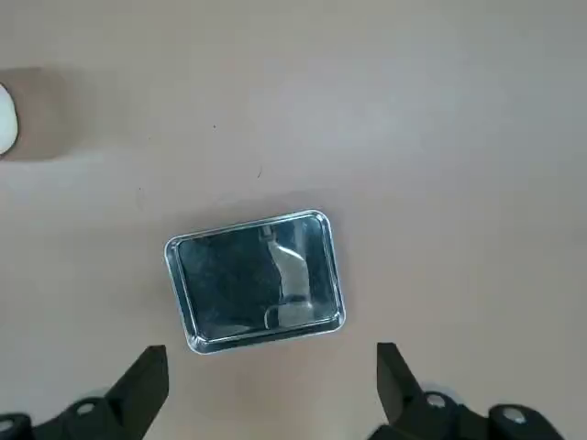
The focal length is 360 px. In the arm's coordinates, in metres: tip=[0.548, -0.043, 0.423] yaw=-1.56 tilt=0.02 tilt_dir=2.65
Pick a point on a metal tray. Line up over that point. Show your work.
Metal tray: pixel (255, 281)
Going straight down, the gripper lands at: (293, 220)
Error right in the picture ~ -0.063 m
Error up in the picture ~ -0.102 m
Picture right, in the arm's axes = (cos(yaw), sin(yaw)) = (cos(-1.56), sin(-1.56)) = (0.011, -1.000)
Picture up, in the arm's axes = (-sin(yaw), cos(yaw)) = (1.000, 0.011)
Move = error right * picture right + error up * picture up = -0.063 * (0.011, -1.000) + (-0.102) * (1.000, 0.011) = (-0.103, 0.062) m
Goal = tip + move = (0.548, -0.043) + (-0.103, 0.062) = (0.445, 0.019) m
Distance to move = sqrt((-0.103)**2 + 0.062**2) = 0.120 m
Already lined up (within 0.02 m)? 0.120 >= 0.02, so no
